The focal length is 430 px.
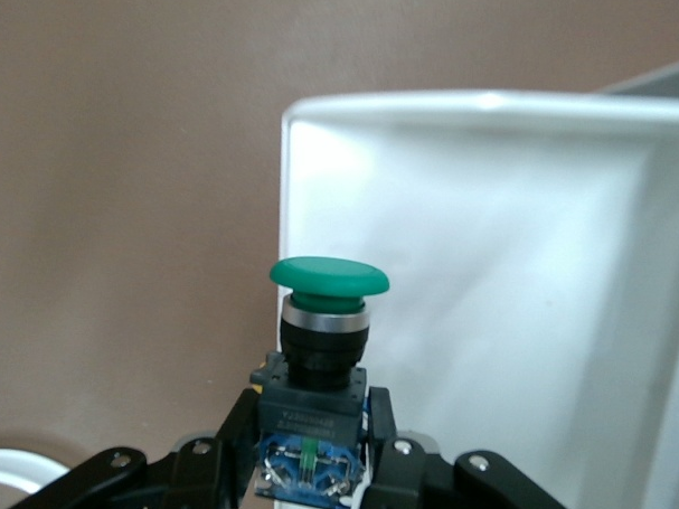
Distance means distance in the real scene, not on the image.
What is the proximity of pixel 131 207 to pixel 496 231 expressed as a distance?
0.232 meters

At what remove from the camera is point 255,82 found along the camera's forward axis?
0.888 ft

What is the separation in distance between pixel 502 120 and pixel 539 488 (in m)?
0.158

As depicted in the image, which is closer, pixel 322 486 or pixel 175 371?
pixel 322 486

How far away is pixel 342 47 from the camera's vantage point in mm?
264

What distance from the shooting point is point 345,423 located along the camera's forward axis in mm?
129

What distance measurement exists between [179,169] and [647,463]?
318mm

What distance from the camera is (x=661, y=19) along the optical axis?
251 mm

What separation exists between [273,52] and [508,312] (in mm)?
205

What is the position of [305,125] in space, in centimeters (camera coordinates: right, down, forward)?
(-1.6, -6.3, 21.3)

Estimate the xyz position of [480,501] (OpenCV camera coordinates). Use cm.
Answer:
(3.2, 5.7, 9.8)

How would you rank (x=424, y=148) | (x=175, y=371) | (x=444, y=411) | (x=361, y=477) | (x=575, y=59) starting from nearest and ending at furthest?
(x=361, y=477) → (x=424, y=148) → (x=444, y=411) → (x=575, y=59) → (x=175, y=371)

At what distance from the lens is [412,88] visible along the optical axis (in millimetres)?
267

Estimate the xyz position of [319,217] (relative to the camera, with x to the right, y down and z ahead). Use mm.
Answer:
(-10, -19, 218)

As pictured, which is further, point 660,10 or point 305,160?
point 660,10

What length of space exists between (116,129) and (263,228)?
0.373 feet

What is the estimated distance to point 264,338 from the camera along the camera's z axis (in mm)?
309

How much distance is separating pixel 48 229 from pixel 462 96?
28.4 cm

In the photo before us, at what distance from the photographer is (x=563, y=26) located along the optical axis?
25.4 centimetres

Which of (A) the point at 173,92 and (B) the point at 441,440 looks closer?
(B) the point at 441,440

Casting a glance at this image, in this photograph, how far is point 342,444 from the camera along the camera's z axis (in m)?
0.129

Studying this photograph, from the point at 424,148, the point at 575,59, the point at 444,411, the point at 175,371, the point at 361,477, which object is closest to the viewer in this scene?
the point at 361,477

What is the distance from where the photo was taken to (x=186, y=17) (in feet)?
0.867
